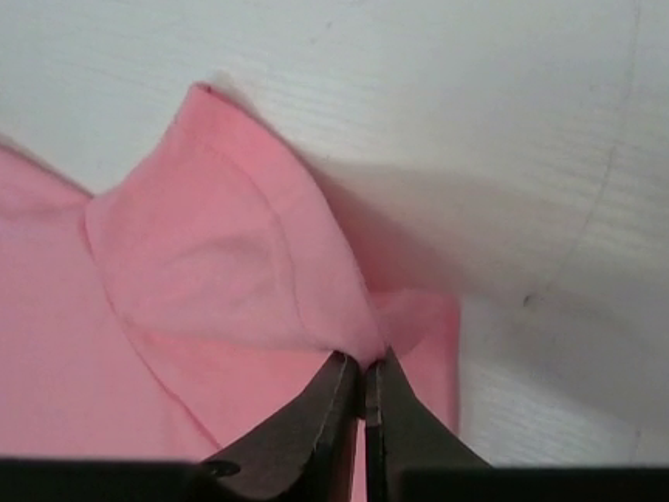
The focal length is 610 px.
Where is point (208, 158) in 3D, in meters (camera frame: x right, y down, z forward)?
(-0.047, -0.034, 0.236)

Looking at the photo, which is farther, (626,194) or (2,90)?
(2,90)

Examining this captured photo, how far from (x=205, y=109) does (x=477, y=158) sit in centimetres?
10.6

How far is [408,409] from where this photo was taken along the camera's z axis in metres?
0.10

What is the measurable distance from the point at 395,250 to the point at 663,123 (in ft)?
0.29

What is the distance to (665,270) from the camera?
15.9cm

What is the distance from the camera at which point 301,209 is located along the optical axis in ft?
0.70

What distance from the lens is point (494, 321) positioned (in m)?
0.18

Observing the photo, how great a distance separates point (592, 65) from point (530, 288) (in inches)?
2.59

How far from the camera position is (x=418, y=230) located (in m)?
0.20

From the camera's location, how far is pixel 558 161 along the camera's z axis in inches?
6.80

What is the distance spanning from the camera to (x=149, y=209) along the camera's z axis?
10.01 inches

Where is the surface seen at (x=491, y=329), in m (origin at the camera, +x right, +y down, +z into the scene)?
(0.049, 0.025, 0.186)

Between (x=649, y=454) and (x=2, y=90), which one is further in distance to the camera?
(x=2, y=90)

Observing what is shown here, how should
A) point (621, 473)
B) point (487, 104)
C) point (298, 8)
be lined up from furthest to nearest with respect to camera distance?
point (298, 8)
point (487, 104)
point (621, 473)

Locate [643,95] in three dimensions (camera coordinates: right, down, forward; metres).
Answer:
(0.084, -0.042, 0.160)

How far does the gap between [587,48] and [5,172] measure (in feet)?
0.87

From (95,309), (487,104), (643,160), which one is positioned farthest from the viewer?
(95,309)

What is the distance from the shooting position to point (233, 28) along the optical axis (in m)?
0.23

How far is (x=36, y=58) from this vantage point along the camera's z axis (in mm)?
288

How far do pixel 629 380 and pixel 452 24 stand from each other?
0.12m

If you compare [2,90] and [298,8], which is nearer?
[298,8]
